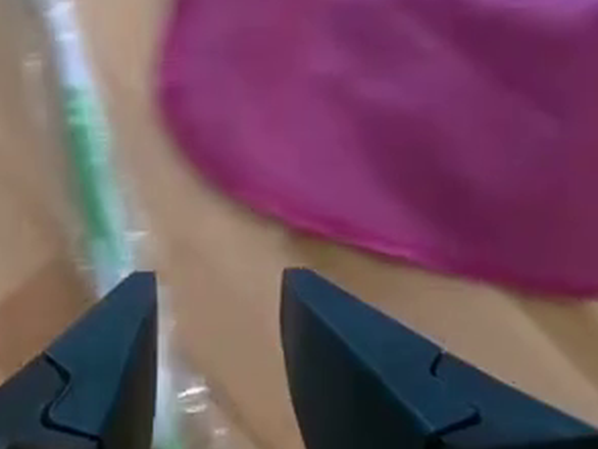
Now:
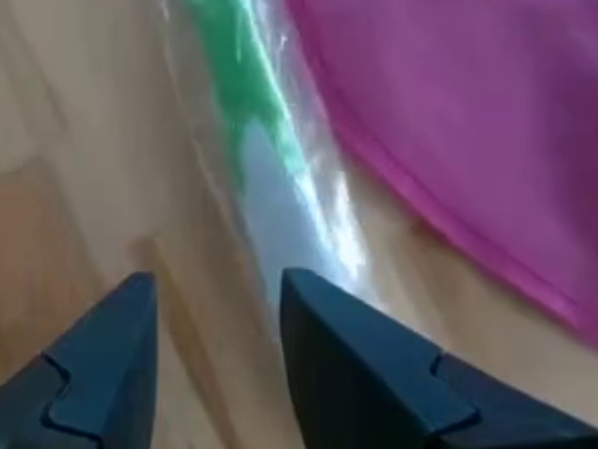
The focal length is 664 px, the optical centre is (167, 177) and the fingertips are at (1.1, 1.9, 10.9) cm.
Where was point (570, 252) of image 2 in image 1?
[403, 219]
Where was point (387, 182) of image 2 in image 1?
[263, 207]
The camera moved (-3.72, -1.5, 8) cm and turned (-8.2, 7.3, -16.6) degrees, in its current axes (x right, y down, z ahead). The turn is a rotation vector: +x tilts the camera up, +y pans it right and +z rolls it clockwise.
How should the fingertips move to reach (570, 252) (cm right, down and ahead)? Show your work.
Match in image 1: (403, 219)
Lens distortion: small
Without the rotation = (403, 219) rotated by (8.2, -7.3, 16.6) degrees = (304, 176)
Shift in x = 304 - 570 = -266 px
Pixels from centre = 304 - 167 = 137 px
Depth = (focal length × move right - pixels from centre × move ahead) / shift = (664 × (-3.72) - 137 × 8) / (-266) = (-2470.08 - 1096) / (-266) = -3566.08 / (-266) = 13.4 cm
Right of the camera = (x - centre x) × depth / focal length = (570 - 167) × 13.4 / 664 = 8.1 cm
Down from the camera = (y - centre y) × depth / focal length = (252 - 177) × 13.4 / 664 = 1.5 cm
From the fingertips = (right, down, depth) - fingertips = (8.1, 1.5, 13.4) - (1.1, 1.9, 10.9) = (7.0, -0.4, 2.5) cm
Would the fingertips close on that exact spot? no
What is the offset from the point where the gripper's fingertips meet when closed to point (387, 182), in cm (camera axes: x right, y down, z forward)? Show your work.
Match in image 1: (263, 207)
Lens distortion: small
Without the rotation = (263, 207) rotated by (8.2, -7.3, 16.6) degrees = (180, 127)
Shift in x = 180 - 387 = -207 px
Pixels from centre = 180 - 167 = 13 px
Depth = (focal length × move right - pixels from centre × move ahead) / shift = (664 × (-3.72) - 13 × 8) / (-207) = (-2470.08 - 104) / (-207) = -2574.08 / (-207) = 12.4 cm
Right of the camera = (x - centre x) × depth / focal length = (387 - 167) × 12.4 / 664 = 4.1 cm
Down from the camera = (y - centre y) × depth / focal length = (182 - 177) × 12.4 / 664 = 0.1 cm
From the fingertips = (right, down, depth) - fingertips = (4.1, 0.1, 12.4) - (1.1, 1.9, 10.9) = (3.0, -1.8, 1.5) cm
Would the fingertips close on that exact spot? no
